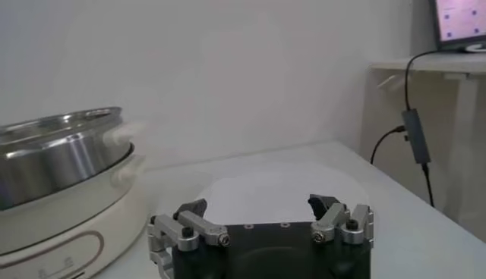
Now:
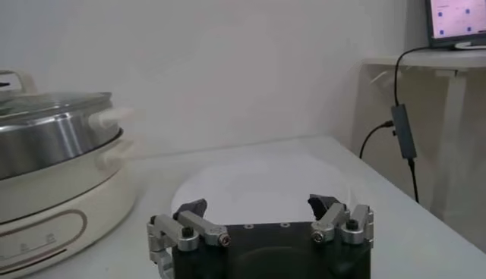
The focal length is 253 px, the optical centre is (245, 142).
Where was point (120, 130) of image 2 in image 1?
[131, 145]
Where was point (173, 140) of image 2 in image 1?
[181, 151]
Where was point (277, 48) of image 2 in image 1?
[283, 56]
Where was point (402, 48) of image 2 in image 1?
[408, 51]
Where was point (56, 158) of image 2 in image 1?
[70, 181]
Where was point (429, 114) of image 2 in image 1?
[439, 117]
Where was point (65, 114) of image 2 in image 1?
[77, 135]
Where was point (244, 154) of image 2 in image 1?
[253, 163]
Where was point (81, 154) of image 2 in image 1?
[95, 174]
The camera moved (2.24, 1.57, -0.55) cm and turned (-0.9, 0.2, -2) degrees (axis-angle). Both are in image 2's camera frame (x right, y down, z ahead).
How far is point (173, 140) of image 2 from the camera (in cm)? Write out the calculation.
In image 1: (181, 151)
Lens distortion: small
Corrected for the turn = (181, 151) rotated by (0.9, -0.2, 2) degrees = (180, 145)
Parallax in x = 180 - 173 = 7 px, too small to triangulate
Depth ≈ 76.1 cm
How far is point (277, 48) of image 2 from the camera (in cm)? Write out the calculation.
In image 1: (283, 56)
Lens distortion: small
Corrected for the turn = (283, 56) rotated by (0.9, -0.2, 2) degrees = (285, 53)
Parallax in x = 285 - 277 = 8 px, too small to triangulate
Depth ≈ 68.4 cm
